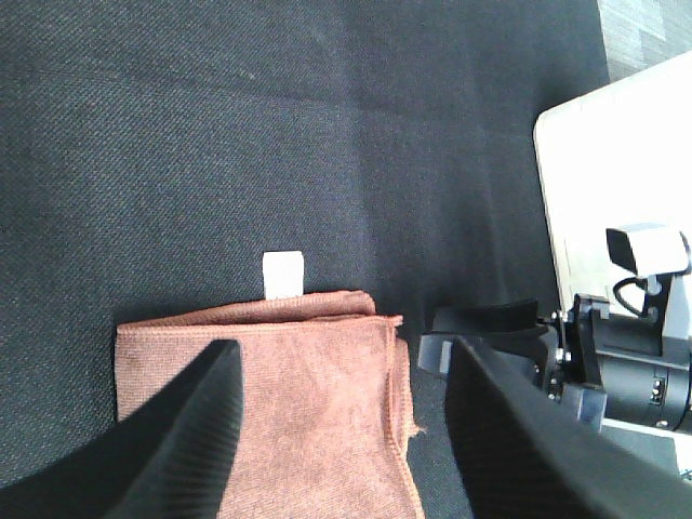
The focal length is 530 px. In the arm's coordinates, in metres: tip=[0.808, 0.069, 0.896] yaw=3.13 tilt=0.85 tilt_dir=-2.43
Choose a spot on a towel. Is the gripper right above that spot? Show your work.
Towel: at (328, 429)
Going straight down, the gripper lands at: (100, 344)
Error right in the picture ≈ 0.133 m
Error up in the picture ≈ -0.052 m
Picture right, in the arm's axes = (cos(yaw), sin(yaw)) = (cos(3.13), sin(3.13)) = (-1.000, 0.012)
Picture up, in the arm's axes = (-sin(yaw), cos(yaw)) = (-0.012, -1.000)
Move = error right · picture right + error up · picture up = 0.133 · (-1.000, 0.012) + (-0.052) · (-0.012, -1.000) = (-0.132, 0.054) m
New position = tip + move = (0.808, 0.069) + (-0.132, 0.054) = (0.676, 0.123) m
Distance to move = √((-0.132)² + 0.054²) = 0.143 m
Lined up (within 0.02 m)? 0.143 ≥ 0.02, so no
